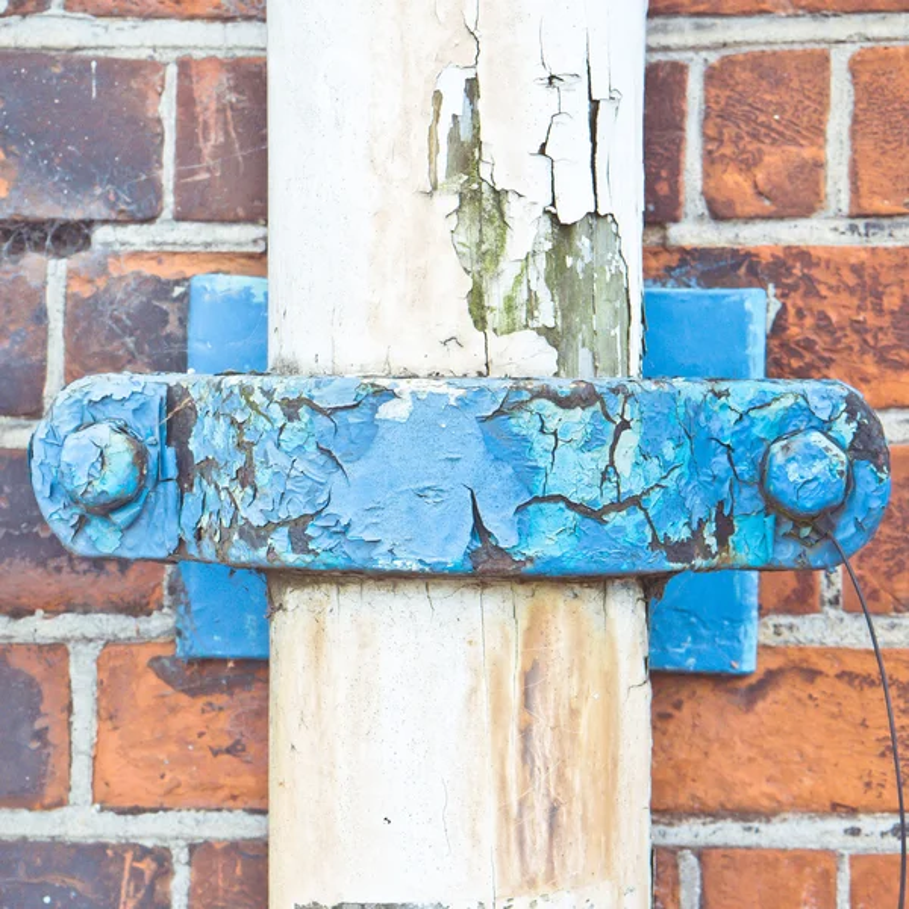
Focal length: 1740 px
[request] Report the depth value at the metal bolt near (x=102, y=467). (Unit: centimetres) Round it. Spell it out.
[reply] sixty-two centimetres
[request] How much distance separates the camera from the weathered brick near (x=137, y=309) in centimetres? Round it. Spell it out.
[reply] seventy-nine centimetres
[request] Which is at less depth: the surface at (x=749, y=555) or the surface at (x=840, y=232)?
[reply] the surface at (x=749, y=555)
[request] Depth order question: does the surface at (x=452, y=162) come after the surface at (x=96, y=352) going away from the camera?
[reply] no
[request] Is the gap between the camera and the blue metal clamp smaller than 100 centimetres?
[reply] yes
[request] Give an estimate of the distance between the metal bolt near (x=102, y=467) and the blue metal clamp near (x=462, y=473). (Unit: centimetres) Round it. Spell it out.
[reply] thirteen centimetres
